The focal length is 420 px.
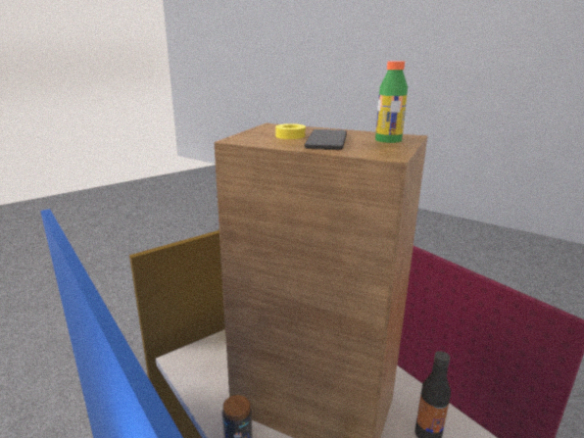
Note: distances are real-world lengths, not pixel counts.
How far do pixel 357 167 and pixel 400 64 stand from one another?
0.687 ft

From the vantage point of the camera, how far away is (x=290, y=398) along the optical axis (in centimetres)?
95.5

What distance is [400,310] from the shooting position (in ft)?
3.042

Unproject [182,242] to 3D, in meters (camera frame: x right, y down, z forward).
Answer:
(-0.326, 0.070, 1.238)

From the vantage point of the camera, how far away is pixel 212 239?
129.5cm

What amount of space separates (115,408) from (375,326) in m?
0.460

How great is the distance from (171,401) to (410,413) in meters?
0.779

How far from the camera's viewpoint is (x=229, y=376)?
1017 millimetres

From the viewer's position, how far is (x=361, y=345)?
822 mm

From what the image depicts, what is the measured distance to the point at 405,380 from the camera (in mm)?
1180

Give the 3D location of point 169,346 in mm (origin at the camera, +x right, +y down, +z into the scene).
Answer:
(-392, 405, 1322)

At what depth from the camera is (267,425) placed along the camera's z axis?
1021mm

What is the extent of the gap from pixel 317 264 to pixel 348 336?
158 millimetres

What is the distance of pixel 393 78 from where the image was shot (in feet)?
2.477

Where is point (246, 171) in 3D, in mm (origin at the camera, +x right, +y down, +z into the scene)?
(-86, -88, 788)

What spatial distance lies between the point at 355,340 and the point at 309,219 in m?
0.254

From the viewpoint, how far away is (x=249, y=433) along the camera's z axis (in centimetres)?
92.8

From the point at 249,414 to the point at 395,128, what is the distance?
667 mm
